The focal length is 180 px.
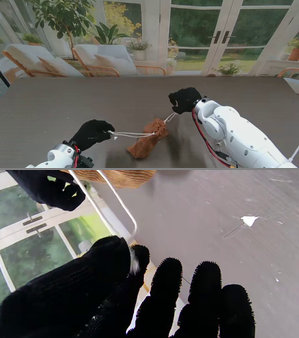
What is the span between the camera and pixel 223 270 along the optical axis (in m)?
0.312

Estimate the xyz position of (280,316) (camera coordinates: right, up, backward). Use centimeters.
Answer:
(17.2, -8.4, -26.4)

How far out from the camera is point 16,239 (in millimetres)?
574

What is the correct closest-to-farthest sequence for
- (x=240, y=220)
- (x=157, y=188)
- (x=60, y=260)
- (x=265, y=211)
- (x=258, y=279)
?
(x=265, y=211), (x=240, y=220), (x=258, y=279), (x=157, y=188), (x=60, y=260)

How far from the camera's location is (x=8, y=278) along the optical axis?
20.63 inches

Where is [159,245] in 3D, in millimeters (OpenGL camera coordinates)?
(23, 24, -487)

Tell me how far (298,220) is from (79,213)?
627mm

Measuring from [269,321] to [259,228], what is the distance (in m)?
0.155

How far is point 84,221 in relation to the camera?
640 mm

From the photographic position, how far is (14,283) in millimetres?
522

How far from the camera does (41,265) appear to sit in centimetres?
55.4

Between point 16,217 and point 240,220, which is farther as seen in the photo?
point 16,217

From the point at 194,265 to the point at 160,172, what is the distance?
195 mm

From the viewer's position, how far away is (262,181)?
0.181m

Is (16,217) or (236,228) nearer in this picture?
(236,228)

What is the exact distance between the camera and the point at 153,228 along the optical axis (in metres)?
0.458

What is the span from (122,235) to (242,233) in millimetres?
457

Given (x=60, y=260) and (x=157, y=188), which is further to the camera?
(x=60, y=260)

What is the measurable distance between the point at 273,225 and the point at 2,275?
0.674 metres

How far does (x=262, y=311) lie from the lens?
0.288m

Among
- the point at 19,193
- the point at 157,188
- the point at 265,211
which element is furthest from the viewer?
the point at 19,193

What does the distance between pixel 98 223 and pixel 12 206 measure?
347mm

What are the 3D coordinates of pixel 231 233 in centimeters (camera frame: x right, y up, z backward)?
(10.6, 2.7, -25.1)
